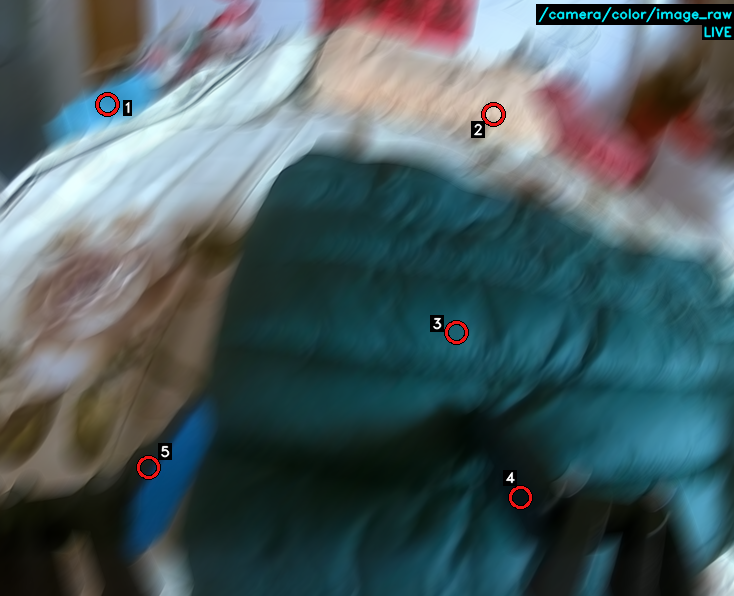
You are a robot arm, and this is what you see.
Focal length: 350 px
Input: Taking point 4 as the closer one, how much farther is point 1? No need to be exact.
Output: 51cm
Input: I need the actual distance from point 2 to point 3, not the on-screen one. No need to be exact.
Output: 84cm
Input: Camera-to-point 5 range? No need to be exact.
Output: 7cm
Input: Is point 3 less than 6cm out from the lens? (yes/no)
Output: no
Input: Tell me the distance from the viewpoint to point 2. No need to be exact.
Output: 75cm
